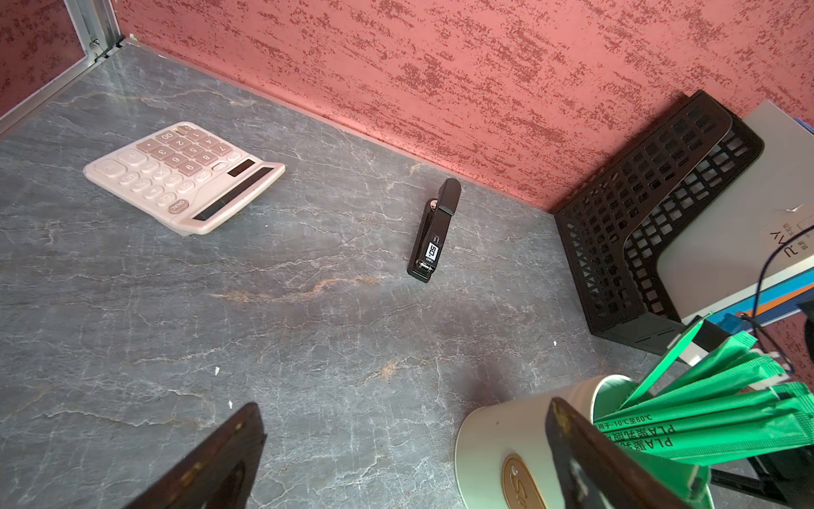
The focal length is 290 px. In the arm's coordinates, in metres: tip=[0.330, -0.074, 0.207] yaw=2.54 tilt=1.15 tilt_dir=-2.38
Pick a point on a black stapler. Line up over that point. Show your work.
Black stapler: pixel (439, 209)
Spot straight below the gripper: (307, 455)
Error right in the image ≈ 0.119 m
Error up in the image ≈ 0.265 m
Image right, in the arm's axes = (cos(yaw), sin(yaw)) = (cos(2.54), sin(2.54)) = (-0.824, 0.566)
Image up, in the arm's axes = (-sin(yaw), cos(yaw)) = (-0.566, -0.824)
Move = error right * image right + error up * image up = 0.119 * (-0.824, 0.566) + 0.265 * (-0.566, -0.824) = (-0.248, -0.151) m
Target = tip + move = (0.330, -0.074) + (-0.248, -0.151) = (0.082, -0.225) m
Distance to move = sqrt((-0.248)^2 + (-0.151)^2) = 0.290 m
Lined up before moving (within 0.02 m)? 0.290 >= 0.02, so no
